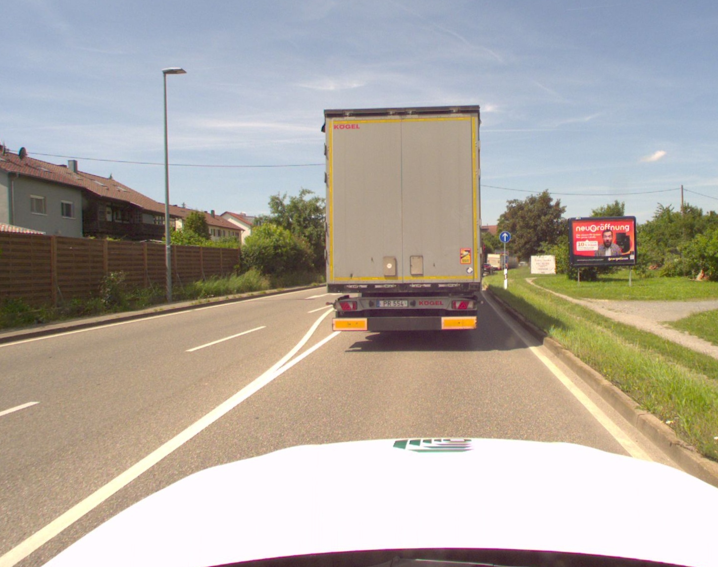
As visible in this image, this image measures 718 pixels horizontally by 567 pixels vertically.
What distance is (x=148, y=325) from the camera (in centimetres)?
1245

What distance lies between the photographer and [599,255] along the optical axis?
26.0 meters

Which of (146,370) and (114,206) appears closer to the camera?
(146,370)

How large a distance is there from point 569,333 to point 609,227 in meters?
21.6

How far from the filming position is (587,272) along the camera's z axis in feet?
104

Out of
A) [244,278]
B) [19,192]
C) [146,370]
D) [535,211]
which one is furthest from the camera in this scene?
[535,211]

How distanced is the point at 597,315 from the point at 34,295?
1533cm

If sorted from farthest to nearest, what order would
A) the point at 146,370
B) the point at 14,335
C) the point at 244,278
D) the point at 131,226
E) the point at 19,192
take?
the point at 131,226 → the point at 19,192 → the point at 244,278 → the point at 14,335 → the point at 146,370

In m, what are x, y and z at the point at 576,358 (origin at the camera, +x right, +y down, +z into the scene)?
(2.94, 0.99, 6.16)

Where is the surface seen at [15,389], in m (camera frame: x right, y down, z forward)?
(-4.05, 1.23, 6.52)

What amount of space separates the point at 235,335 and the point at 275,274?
16315 mm

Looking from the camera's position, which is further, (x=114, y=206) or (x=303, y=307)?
(x=114, y=206)

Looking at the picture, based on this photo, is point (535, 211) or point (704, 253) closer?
point (704, 253)

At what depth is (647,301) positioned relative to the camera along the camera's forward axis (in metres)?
19.4

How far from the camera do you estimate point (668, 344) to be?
363 inches

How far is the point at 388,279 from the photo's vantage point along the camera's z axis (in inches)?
310

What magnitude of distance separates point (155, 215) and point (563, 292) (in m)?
37.6

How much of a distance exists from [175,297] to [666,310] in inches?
697

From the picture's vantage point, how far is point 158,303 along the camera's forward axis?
17.4m

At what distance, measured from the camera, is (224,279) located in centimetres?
2289

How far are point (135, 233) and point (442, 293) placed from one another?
134 feet

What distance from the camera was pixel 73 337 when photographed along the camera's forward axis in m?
10.9

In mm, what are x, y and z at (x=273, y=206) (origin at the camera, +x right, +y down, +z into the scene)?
(-5579, -5269, 33850)
